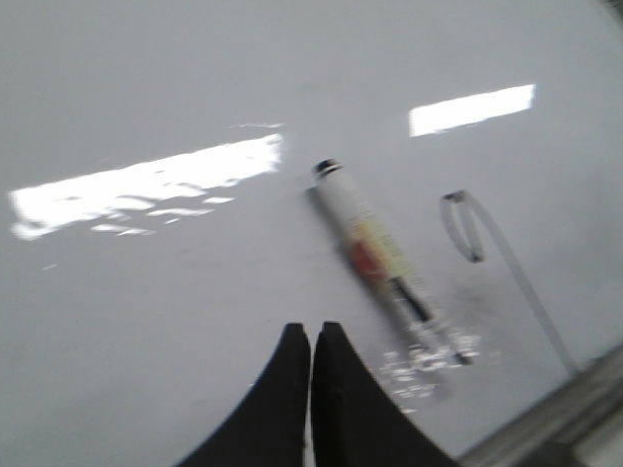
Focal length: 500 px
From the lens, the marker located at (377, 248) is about 29.0 cm away.
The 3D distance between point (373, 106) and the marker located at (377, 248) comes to 12.2 cm.
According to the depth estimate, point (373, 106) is 35.9 cm from the camera.
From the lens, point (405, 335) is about 29.8 cm away.
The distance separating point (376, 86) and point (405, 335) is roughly 18.4 cm.
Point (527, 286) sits 35.6 cm from the camera.
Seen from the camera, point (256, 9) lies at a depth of 33.9 cm.
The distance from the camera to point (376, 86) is 36.9 cm.
